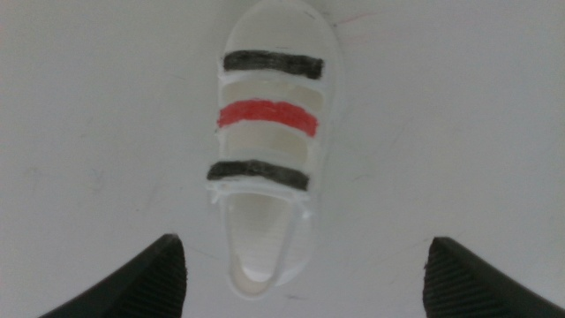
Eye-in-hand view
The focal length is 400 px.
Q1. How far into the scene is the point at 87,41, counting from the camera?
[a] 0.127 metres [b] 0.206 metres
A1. b

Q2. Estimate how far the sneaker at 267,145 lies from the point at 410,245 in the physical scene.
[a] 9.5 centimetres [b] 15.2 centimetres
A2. a

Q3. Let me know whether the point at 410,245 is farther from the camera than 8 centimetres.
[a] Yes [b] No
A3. a

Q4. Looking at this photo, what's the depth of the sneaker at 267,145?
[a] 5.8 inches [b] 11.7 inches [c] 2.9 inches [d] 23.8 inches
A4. a

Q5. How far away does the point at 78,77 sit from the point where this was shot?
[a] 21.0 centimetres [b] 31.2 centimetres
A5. a

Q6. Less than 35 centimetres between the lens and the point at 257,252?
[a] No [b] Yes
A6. b

